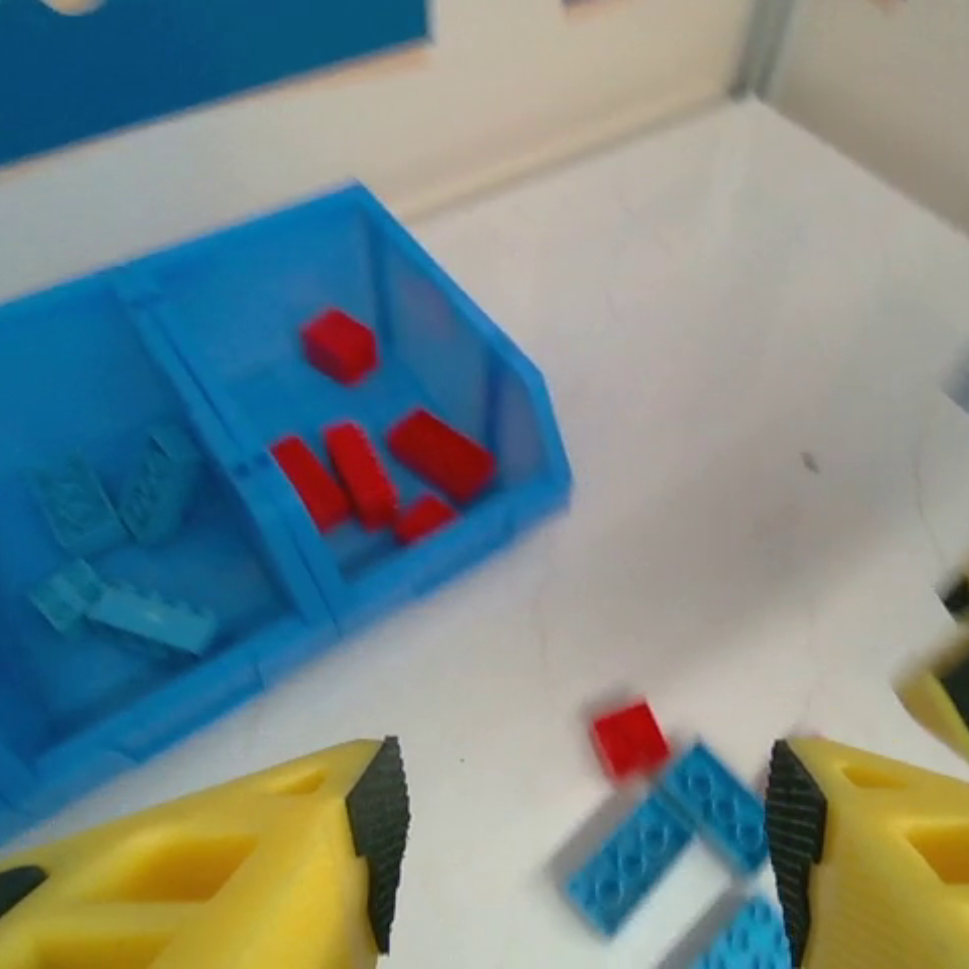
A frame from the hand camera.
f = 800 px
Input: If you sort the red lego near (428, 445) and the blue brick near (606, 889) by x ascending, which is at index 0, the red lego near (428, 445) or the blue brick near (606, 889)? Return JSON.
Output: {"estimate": "the red lego"}
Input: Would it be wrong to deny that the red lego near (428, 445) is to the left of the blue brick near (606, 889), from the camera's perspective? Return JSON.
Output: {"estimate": "yes"}
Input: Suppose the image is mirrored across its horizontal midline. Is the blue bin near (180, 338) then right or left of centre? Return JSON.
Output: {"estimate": "left"}
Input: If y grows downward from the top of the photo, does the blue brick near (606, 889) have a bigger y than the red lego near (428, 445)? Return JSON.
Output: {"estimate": "yes"}
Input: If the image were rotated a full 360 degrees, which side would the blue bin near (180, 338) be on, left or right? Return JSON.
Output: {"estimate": "left"}
